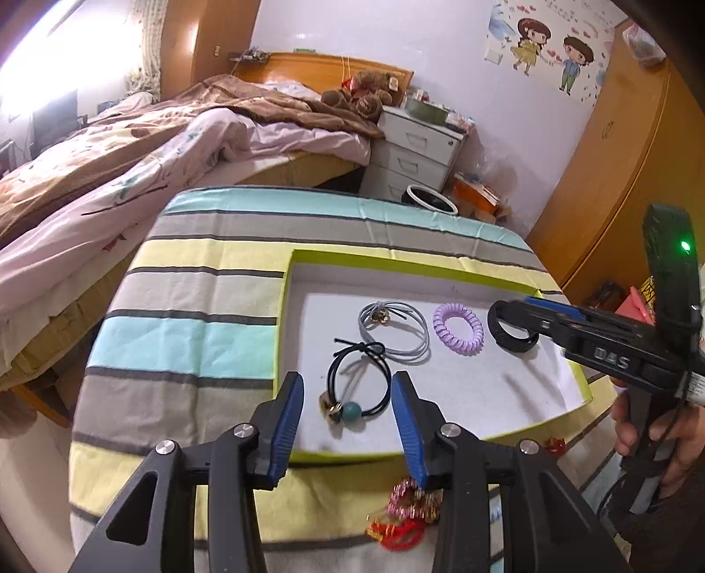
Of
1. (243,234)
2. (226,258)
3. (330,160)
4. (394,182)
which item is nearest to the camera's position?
(226,258)

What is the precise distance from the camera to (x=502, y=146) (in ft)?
3.884

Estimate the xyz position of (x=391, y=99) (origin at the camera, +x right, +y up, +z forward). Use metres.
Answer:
(0.210, 1.061, 1.066)

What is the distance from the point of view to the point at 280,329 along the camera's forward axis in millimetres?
154

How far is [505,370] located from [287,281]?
202 millimetres

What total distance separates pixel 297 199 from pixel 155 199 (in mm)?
348

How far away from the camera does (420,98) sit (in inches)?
47.21

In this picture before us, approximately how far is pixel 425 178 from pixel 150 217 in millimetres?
1138

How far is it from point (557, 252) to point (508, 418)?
112.5 centimetres

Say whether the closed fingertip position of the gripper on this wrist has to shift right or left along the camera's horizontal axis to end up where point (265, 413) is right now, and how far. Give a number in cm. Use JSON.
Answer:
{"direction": "left", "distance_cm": 2.9}

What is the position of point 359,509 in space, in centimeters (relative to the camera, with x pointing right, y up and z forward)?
(0.6, -11.4, 12.3)

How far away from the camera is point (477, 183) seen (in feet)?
4.347

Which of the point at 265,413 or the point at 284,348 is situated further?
the point at 284,348

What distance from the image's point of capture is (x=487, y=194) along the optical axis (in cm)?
128.3

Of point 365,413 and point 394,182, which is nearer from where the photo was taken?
point 365,413

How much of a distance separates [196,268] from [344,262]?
130 mm

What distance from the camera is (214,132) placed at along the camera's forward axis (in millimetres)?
476

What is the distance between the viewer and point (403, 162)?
44.54 inches

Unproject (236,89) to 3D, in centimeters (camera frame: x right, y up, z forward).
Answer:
(-73.1, 141.8, 120.5)

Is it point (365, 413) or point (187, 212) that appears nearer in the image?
point (365, 413)

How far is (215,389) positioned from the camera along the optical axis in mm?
149

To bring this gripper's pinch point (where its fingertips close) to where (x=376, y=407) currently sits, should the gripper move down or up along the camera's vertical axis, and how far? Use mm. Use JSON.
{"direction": "down", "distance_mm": 28}

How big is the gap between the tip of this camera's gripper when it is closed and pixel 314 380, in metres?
0.048

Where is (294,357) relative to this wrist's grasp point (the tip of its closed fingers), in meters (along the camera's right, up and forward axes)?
(-0.037, 0.002, 0.048)

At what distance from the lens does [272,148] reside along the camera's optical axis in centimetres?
71.8

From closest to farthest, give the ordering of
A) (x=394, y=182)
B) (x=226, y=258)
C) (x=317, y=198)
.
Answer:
(x=226, y=258)
(x=317, y=198)
(x=394, y=182)

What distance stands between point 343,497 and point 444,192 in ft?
4.749
